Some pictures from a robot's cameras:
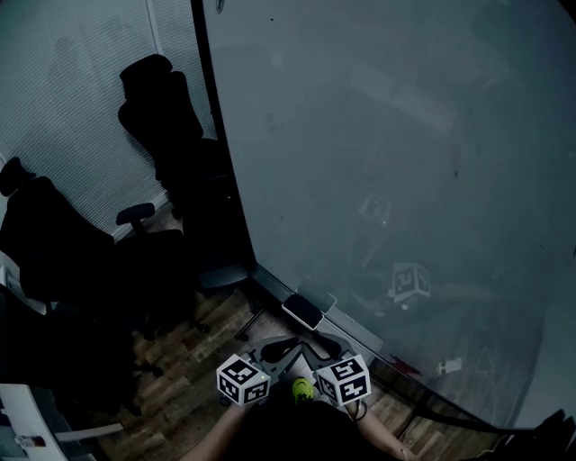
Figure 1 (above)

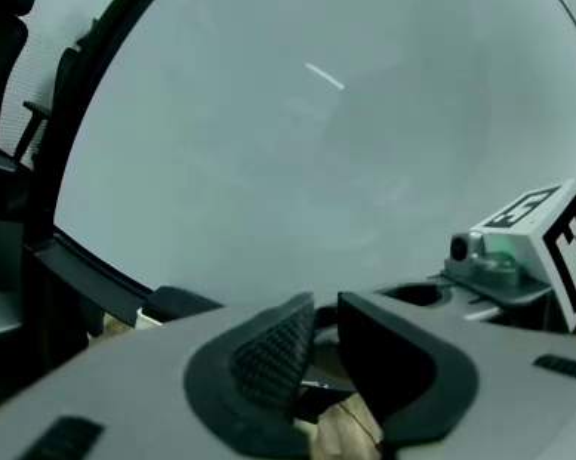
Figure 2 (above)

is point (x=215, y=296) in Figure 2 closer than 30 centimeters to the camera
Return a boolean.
true
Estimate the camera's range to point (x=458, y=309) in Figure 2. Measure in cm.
8.1 centimeters
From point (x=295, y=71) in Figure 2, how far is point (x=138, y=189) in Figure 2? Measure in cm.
18.1 centimeters
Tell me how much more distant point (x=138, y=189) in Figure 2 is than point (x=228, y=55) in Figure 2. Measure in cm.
3.6 centimeters
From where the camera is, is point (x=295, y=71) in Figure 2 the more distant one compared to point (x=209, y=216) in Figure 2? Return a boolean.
false
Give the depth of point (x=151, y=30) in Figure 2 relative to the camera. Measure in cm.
14.6 centimeters
